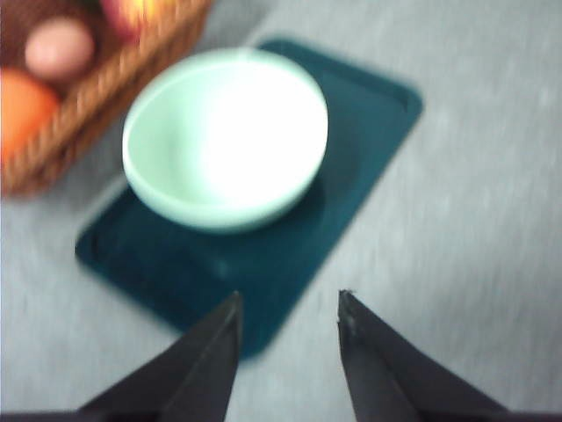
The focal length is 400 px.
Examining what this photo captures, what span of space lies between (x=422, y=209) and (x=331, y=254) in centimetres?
7.5

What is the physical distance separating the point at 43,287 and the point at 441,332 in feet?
0.900

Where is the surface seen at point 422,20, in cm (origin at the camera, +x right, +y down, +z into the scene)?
(12.6, -17.8, 37.5)

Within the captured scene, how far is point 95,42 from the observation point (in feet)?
1.259

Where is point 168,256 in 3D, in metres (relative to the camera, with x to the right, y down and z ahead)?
(-0.086, 0.033, 0.285)

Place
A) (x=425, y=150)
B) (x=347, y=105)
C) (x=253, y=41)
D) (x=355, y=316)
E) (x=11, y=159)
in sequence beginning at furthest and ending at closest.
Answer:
(x=253, y=41), (x=347, y=105), (x=425, y=150), (x=11, y=159), (x=355, y=316)

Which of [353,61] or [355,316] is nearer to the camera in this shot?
[355,316]

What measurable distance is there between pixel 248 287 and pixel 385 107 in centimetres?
18.4

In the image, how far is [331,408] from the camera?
23.7cm

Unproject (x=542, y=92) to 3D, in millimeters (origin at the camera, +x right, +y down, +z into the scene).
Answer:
(209, -96, 328)

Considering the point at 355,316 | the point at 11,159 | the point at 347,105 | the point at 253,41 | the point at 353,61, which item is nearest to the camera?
the point at 355,316

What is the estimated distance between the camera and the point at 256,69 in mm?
287

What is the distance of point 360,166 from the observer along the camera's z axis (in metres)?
0.306

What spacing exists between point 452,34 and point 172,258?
31.3 centimetres

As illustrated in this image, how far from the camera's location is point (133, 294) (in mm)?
271

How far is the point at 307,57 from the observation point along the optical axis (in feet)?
1.180

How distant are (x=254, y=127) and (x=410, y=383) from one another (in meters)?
0.260

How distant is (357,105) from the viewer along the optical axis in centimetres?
33.3

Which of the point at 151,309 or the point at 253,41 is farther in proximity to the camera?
the point at 253,41

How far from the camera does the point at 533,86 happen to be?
33.2 centimetres

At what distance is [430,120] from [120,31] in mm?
273

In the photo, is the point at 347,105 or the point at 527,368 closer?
the point at 527,368

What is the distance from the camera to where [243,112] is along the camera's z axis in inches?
12.14
